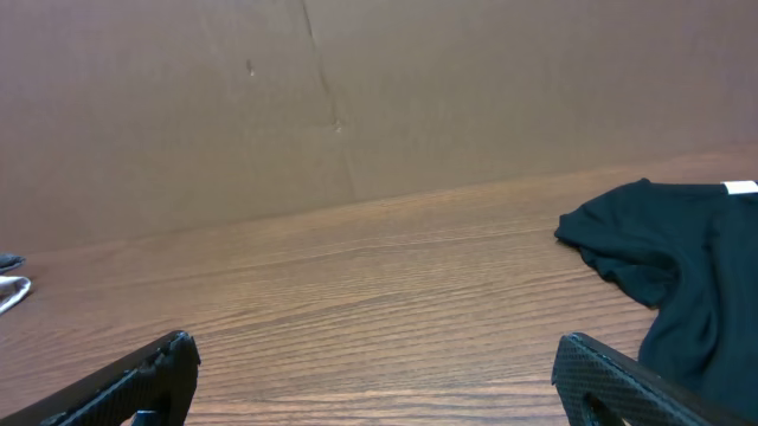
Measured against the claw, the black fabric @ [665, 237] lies right.
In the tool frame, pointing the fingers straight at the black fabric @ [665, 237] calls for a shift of 27.8 cm to the right and 10.4 cm down.
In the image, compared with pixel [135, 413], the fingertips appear higher.
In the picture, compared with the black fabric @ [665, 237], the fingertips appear lower.
